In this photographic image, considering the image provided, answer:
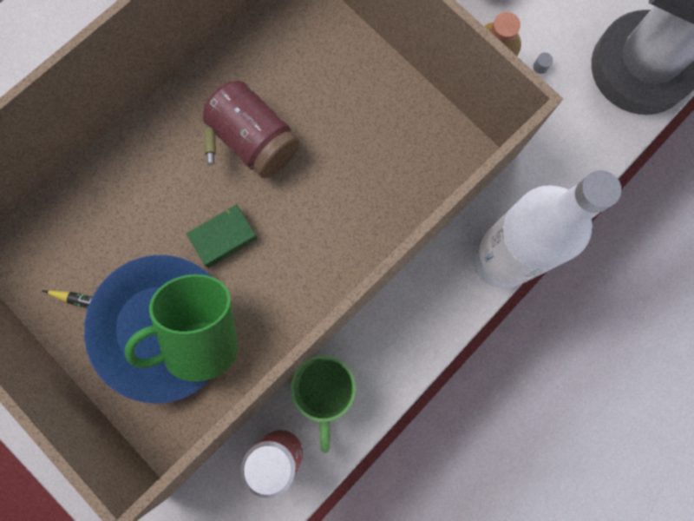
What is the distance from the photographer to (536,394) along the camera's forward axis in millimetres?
849

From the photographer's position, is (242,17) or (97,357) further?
(242,17)

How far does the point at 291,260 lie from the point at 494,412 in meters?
0.426

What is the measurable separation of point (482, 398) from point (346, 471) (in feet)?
1.470

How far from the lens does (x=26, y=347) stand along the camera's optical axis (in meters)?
0.703

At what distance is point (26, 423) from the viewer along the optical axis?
1.880 feet

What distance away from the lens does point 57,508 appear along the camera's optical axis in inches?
60.29

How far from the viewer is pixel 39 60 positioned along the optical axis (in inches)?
32.27

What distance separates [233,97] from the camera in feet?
2.409

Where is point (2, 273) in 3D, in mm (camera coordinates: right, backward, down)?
(-425, -766, 16)

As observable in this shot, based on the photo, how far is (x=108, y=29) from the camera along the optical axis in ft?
2.158

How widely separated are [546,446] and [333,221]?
358 mm

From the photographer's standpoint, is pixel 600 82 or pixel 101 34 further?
pixel 600 82

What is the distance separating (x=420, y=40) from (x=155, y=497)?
0.581 meters

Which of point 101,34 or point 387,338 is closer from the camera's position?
point 101,34

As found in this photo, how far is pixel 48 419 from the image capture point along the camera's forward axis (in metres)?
0.604

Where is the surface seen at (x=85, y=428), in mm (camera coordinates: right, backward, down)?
(-278, -661, 179)
